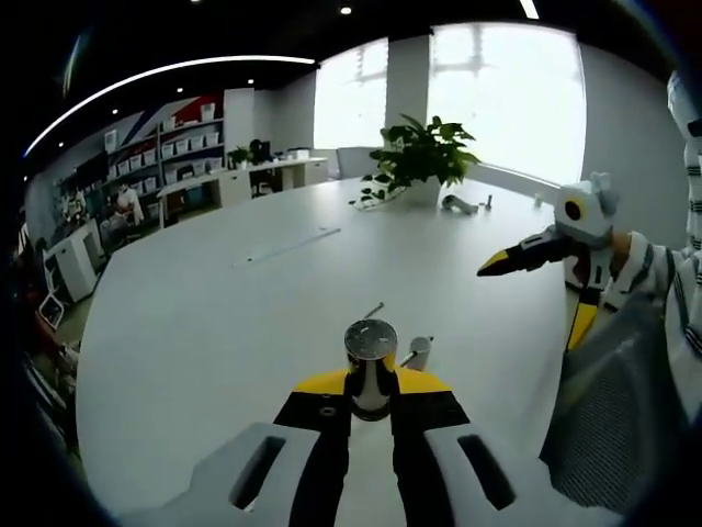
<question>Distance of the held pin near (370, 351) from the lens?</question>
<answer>Its depth is about 3.2 in.</answer>
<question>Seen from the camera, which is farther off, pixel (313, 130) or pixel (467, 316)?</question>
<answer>It's pixel (313, 130).</answer>
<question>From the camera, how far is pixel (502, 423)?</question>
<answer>Somewhere near 7.0 in.</answer>
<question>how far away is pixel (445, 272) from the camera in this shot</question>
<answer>It's about 17.3 in away.</answer>
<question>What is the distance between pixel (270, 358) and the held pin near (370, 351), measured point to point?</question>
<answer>Just about 8.9 in.</answer>
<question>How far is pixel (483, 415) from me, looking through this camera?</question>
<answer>7.5 in.</answer>
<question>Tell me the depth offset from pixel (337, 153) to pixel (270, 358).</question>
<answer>I'd say -50.3 in.</answer>
